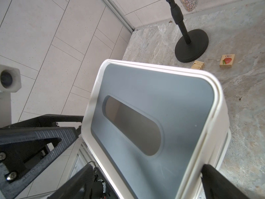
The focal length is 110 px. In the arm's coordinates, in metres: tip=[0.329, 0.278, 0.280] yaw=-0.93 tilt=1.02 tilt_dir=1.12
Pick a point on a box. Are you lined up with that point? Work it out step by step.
Box: pixel (156, 68)
Where the gripper would land if lowered vertically: (159, 167)
Error right in the image: about 0.012 m, ignoring height (the point only appears left of the landing spot because of the viewpoint)
Error up in the image: about 0.092 m
Image right, in the arm's axes = (cos(yaw), sin(yaw)) = (cos(-0.93), sin(-0.93)) = (0.598, -0.802)
Image up, in the arm's axes = (-sin(yaw), cos(yaw)) = (0.802, 0.598)
Move = error right * image right + error up * image up = 0.012 * (0.598, -0.802) + 0.092 * (0.802, 0.598) = (0.081, 0.045) m
Goal = tip + move = (0.329, 0.278) + (0.081, 0.045) = (0.410, 0.323) m
Length of the move = sqrt(0.081^2 + 0.045^2) = 0.093 m
Lined up (within 0.02 m)? 0.093 >= 0.02, so no
